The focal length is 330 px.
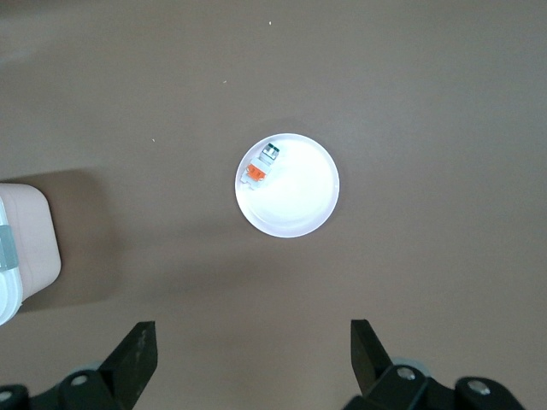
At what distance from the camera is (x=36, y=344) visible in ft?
2.12

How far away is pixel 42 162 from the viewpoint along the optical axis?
0.61m

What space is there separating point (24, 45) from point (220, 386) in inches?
28.88

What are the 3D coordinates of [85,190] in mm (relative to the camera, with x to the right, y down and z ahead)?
(-355, -29, 616)

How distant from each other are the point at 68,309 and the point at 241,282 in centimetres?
34.4

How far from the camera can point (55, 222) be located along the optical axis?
623mm

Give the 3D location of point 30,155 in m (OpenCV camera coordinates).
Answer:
(-0.459, -0.095, 0.613)

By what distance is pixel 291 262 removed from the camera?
61.6cm

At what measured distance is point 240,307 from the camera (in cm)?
62.7

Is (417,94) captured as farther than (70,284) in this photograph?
No

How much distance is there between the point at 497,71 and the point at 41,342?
0.99m

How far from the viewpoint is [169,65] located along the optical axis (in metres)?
0.59

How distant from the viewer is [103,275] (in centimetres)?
63.0

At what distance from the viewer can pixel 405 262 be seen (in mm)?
609

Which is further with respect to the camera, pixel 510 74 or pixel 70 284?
pixel 70 284

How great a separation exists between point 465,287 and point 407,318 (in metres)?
0.12
